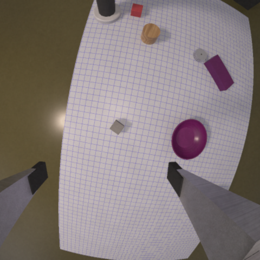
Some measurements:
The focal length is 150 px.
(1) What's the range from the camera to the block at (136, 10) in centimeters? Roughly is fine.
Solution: Maybe 36 cm.
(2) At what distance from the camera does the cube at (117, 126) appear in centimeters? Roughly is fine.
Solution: It's about 41 cm away.
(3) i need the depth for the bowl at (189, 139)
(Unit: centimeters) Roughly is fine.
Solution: Looks like 46 cm.
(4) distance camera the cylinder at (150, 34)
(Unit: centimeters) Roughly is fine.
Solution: Maybe 36 cm.
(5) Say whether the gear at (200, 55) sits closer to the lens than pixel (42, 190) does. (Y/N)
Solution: Y
